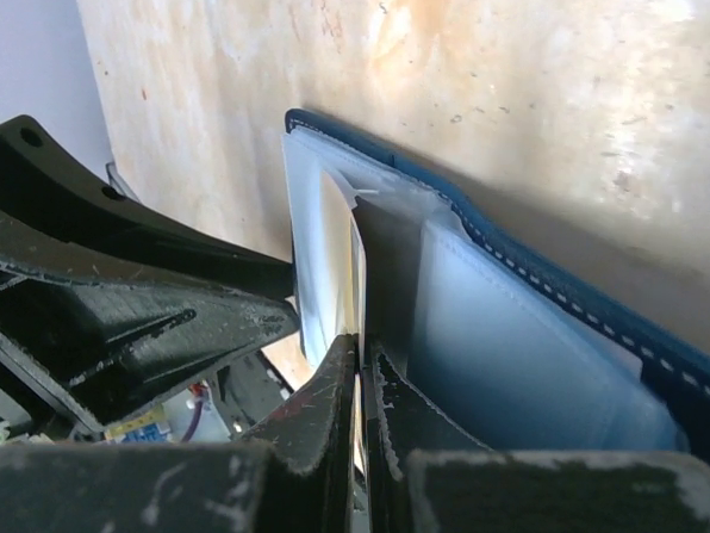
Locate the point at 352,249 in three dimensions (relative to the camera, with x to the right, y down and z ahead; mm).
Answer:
(-1, -4, 140)

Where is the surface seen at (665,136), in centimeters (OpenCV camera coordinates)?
(4.7, -2.0, 7.5)

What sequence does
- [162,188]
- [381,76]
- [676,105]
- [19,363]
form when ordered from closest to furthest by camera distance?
[676,105], [381,76], [19,363], [162,188]

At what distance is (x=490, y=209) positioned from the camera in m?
0.111

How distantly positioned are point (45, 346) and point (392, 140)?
0.134 metres

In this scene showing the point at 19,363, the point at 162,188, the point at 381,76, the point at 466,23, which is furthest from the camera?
the point at 162,188

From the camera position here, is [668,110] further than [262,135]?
No

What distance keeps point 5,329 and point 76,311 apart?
2.0 cm

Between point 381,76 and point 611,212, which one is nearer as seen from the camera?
point 611,212

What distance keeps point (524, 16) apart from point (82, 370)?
0.174m

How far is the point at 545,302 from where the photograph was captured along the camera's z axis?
0.315 feet

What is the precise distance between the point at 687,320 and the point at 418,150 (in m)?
0.071

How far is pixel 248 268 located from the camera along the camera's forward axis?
0.661 ft

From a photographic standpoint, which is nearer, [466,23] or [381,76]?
[466,23]

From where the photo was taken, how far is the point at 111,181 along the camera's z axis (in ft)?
2.158

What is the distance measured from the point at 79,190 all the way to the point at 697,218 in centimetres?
19.4

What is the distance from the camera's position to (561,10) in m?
0.085

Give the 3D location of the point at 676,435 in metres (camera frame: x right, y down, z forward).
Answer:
(0.052, 0.027, 0.080)

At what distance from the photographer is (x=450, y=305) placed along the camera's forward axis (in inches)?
4.68

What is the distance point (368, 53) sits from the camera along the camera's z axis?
0.134 metres

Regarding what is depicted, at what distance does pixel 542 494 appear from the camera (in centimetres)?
3.1

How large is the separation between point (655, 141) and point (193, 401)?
45.7 centimetres

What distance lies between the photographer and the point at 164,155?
368 mm
